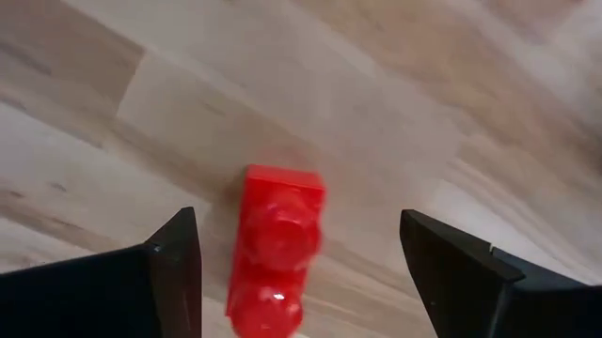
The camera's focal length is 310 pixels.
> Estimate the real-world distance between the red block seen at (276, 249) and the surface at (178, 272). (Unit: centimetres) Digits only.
3.8
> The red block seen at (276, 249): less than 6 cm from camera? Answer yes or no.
no
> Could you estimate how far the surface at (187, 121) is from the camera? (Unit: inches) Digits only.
4.8
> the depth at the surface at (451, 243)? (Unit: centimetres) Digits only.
7.9
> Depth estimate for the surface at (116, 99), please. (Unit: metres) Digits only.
0.117
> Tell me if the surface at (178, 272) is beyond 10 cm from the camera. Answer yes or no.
no
